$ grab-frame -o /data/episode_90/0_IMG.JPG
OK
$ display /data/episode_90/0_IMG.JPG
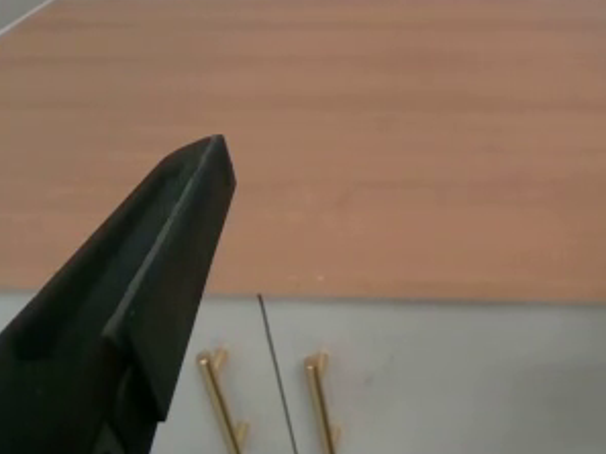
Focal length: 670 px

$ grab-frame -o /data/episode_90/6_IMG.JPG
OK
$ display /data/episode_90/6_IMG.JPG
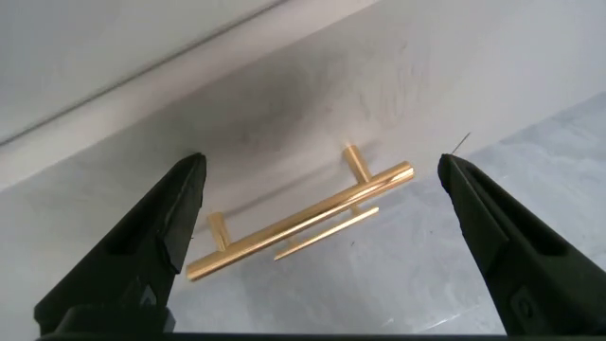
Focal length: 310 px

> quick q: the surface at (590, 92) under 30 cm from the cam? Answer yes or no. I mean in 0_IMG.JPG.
no
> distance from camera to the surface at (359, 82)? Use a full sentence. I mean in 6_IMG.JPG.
The distance between the lens and the surface at (359, 82) is 17.6 cm.
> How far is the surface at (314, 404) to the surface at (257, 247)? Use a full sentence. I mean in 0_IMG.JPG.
The surface at (314, 404) and the surface at (257, 247) sit about 14.1 cm from each other.
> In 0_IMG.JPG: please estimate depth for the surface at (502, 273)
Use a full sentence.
The camera is separated from the surface at (502, 273) by 43.8 cm.
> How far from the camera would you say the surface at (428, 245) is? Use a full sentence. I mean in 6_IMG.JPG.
Relative to the camera, the surface at (428, 245) sits at a depth of 64.6 cm.
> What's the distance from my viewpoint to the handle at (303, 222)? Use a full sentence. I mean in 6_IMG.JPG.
The picture puts the handle at (303, 222) at a depth of 20.2 cm.
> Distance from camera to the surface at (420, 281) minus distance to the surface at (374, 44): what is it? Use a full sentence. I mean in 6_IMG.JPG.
Relative to the camera, the surface at (420, 281) is deeper than the surface at (374, 44) by 48.5 cm.
